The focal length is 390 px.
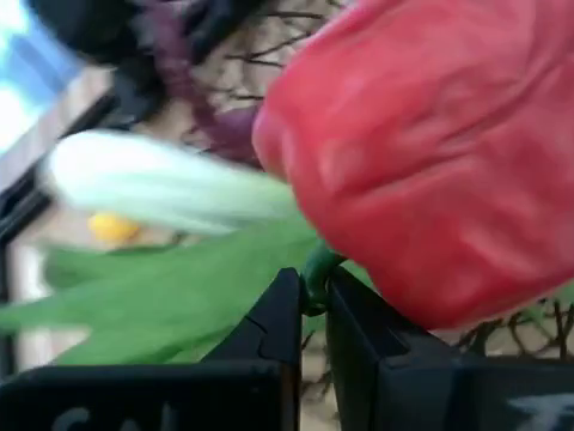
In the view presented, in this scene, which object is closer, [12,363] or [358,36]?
[358,36]

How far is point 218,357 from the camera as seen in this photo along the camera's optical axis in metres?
0.062

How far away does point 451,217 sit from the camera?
0.072 m

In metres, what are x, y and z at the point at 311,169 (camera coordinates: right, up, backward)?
(0.005, 0.009, -0.074)

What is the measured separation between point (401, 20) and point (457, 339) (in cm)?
23.3

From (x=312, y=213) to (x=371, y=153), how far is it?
1.6 cm

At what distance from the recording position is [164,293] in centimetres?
20.8

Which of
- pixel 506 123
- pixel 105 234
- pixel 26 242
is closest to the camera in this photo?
pixel 506 123

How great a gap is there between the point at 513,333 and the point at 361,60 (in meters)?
0.247

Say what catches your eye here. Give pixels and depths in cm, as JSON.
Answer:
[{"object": "red pepper", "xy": [459, 156], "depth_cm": 7.0}]

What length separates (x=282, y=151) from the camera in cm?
8.0

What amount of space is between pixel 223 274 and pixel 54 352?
403 millimetres

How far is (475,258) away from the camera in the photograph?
2.85 inches

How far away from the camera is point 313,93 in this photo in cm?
7.4

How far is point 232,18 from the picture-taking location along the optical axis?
464 mm

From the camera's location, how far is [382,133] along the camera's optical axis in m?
0.070

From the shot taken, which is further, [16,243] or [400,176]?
[16,243]

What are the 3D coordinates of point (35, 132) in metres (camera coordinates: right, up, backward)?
(-0.436, 0.144, -0.650)
